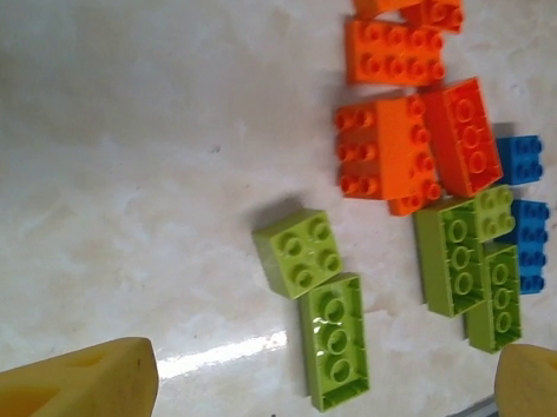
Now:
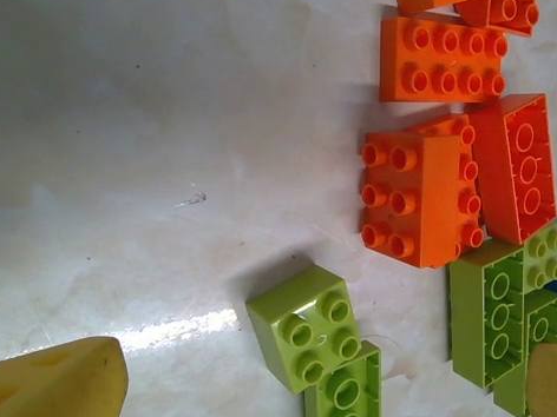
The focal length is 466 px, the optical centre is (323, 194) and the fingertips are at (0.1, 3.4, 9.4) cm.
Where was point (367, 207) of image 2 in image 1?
[342, 164]
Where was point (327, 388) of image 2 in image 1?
[319, 306]
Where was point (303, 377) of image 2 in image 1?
[298, 283]
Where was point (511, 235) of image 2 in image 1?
[462, 189]
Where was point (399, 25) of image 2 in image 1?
[356, 26]
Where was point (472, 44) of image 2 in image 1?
[415, 39]
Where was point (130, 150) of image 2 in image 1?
[166, 112]
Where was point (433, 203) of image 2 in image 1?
[389, 150]
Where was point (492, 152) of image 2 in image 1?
[440, 123]
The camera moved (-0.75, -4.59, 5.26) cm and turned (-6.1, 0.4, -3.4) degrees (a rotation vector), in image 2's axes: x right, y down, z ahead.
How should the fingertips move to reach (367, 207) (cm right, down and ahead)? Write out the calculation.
In image 1: (342, 164)
Lens distortion: small
Corrected for the turn = (342, 164) rotated by (6.1, -0.4, 3.4) degrees = (342, 115)
Parallax in y = 115 - 207 = -92 px
Pixels from centre = 115 - 194 = -79 px
Depth = (focal length * move down - pixels from centre * move ahead) / parallax = (466 * (-4.59) - (-79) * 5.26) / (-92) = (-2138.94 - (-415.54)) / (-92) = -1723.4 / (-92) = 18.7 cm
Right of the camera = (x - centre x) * depth / focal length = (367 - 323) * 18.7 / 466 = 1.8 cm
Down from the camera = (y - centre y) * depth / focal length = (207 - 194) * 18.7 / 466 = 0.5 cm
From the fingertips = (right, down, depth) - fingertips = (1.8, 0.5, 18.7) - (0.1, 3.4, 9.4) = (1.7, -2.9, 9.3) cm
If I closed now, would that point be between the fingertips? no
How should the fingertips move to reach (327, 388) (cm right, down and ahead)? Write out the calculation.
In image 1: (319, 306)
Lens distortion: small
Corrected for the turn = (319, 306) rotated by (6.1, -0.4, 3.4) degrees = (311, 254)
Parallax in y = 254 - 388 = -134 px
Pixels from centre = 254 - 194 = 60 px
Depth = (focal length * move down - pixels from centre * move ahead) / parallax = (466 * (-4.59) - 60 * 5.26) / (-134) = (-2138.94 - 315.6) / (-134) = -2454.54 / (-134) = 18.3 cm
Right of the camera = (x - centre x) * depth / focal length = (327 - 323) * 18.3 / 466 = 0.2 cm
Down from the camera = (y - centre y) * depth / focal length = (388 - 194) * 18.3 / 466 = 7.6 cm
From the fingertips = (right, down, depth) - fingertips = (0.2, 7.6, 18.3) - (0.1, 3.4, 9.4) = (0.1, 4.2, 8.9) cm
If I closed now, would that point be between the fingertips? no
